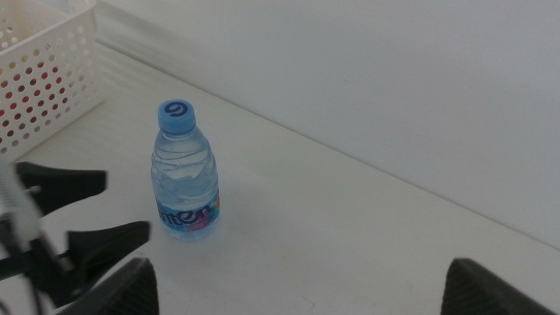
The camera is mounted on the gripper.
I need the approach-axis distance from the fingertips to the bottle. (in centimetres)
30.7 cm from the fingertips.
is the bottle on the gripper's right side
True or false?
False
